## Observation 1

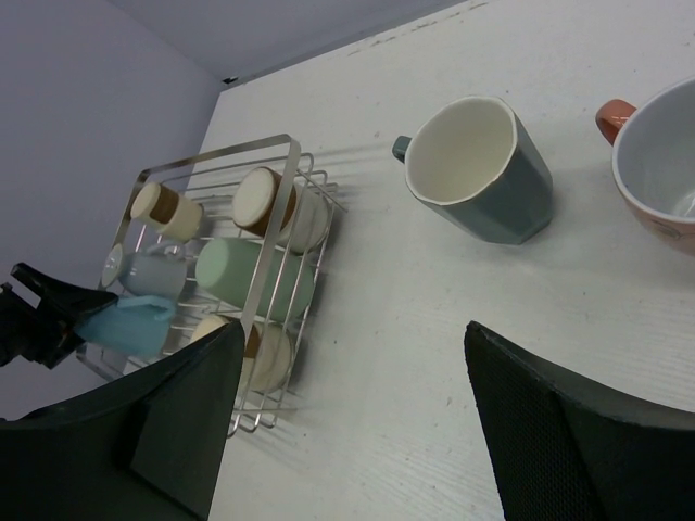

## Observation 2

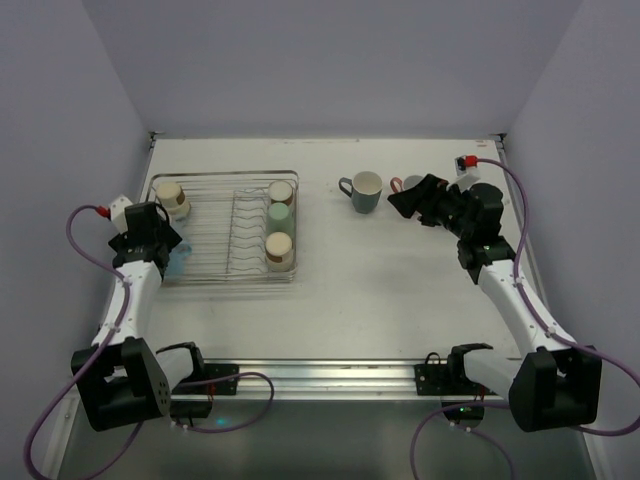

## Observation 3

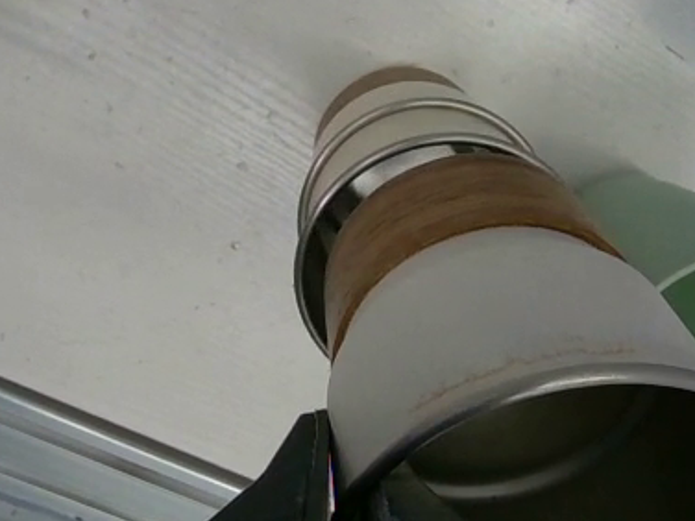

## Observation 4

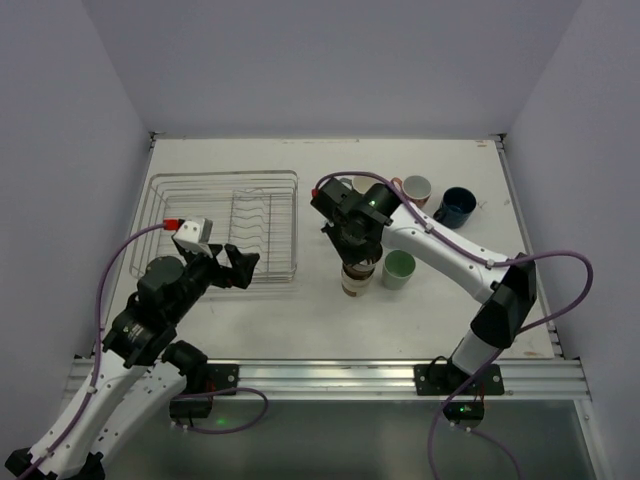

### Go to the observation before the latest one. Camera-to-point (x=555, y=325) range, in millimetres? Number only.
113

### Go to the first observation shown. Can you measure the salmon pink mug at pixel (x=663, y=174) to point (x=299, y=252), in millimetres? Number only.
321

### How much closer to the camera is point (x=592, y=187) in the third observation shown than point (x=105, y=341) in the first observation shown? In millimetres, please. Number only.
267

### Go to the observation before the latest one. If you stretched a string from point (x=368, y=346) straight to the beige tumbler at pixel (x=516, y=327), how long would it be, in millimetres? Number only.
27

